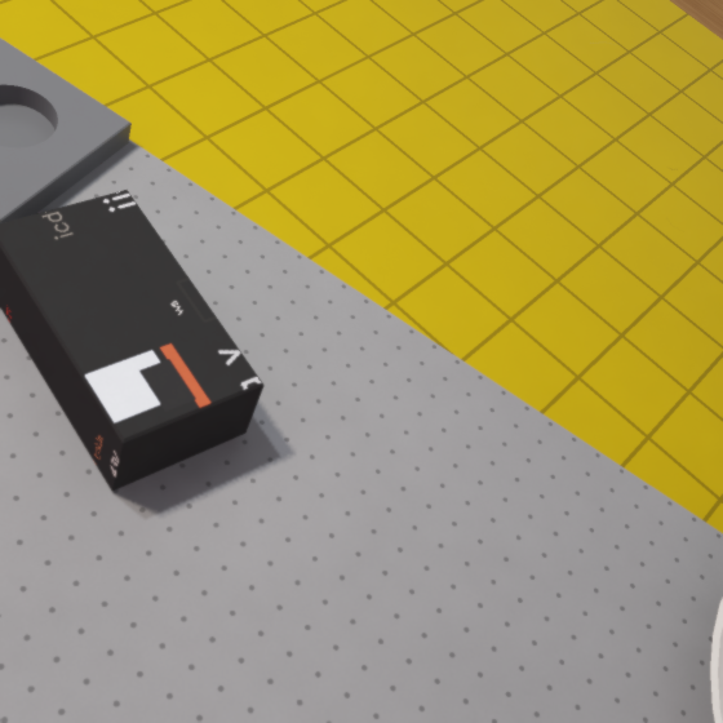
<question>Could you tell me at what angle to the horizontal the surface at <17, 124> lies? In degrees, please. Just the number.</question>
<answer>0</answer>
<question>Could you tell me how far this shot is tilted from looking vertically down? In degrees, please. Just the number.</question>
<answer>40</answer>
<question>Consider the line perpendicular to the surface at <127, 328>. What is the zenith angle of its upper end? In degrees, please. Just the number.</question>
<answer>0</answer>
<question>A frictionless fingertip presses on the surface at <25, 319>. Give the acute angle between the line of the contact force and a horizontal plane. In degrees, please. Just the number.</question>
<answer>0</answer>
